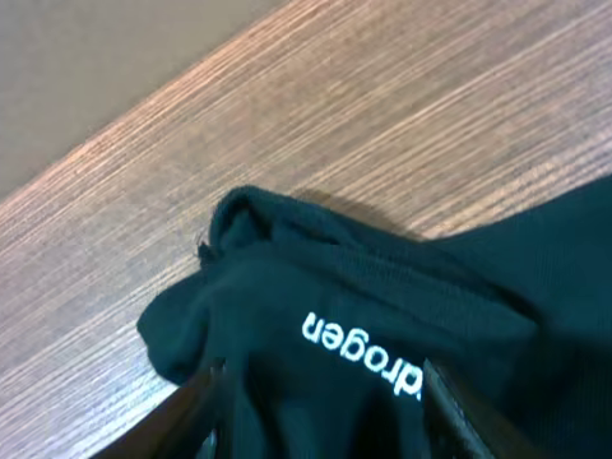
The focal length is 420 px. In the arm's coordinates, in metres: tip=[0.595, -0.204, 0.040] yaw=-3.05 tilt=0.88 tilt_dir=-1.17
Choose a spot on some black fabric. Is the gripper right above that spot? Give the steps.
Black fabric: pixel (573, 301)
Spot straight below the gripper: (358, 379)
Gap right in the image ≈ 0.060 m
Gap up in the image ≈ 0.022 m
Image right, in the arm's axes = (cos(yaw), sin(yaw)) = (cos(-3.05), sin(-3.05)) = (-0.996, -0.091)
Image up, in the arm's axes = (-sin(yaw), cos(yaw)) = (0.091, -0.996)
Move = gap right × image right + gap up × image up = 0.060 × (-0.996, -0.091) + 0.022 × (0.091, -0.996) = (-0.058, -0.027) m
New position = tip + move = (0.595, -0.204) + (-0.058, -0.027) = (0.537, -0.231) m
Length of the move = √((-0.058)² + (-0.027)²) = 0.064 m
Lined up (within 0.02 m)? 0.064 ≥ 0.02, so no
